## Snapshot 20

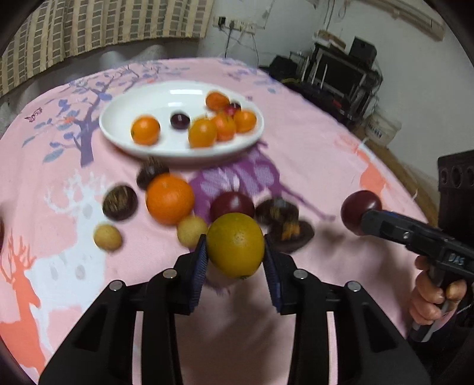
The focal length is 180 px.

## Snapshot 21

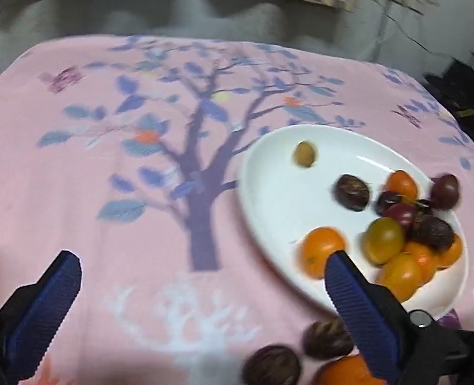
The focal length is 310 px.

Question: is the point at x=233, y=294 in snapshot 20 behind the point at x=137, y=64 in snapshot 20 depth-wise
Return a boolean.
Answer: False

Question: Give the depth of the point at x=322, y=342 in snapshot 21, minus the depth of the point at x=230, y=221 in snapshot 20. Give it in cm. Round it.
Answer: 7 cm.

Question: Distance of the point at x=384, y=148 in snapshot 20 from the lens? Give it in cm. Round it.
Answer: Around 98 cm.

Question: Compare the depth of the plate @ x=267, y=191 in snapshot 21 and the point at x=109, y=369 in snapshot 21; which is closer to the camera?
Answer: The point at x=109, y=369 in snapshot 21.

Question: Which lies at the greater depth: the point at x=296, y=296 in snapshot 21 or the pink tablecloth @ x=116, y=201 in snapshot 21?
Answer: The pink tablecloth @ x=116, y=201 in snapshot 21.

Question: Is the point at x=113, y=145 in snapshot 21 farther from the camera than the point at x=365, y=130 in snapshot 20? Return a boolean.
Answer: False

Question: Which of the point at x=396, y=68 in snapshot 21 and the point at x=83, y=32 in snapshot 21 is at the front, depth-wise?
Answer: The point at x=83, y=32 in snapshot 21.

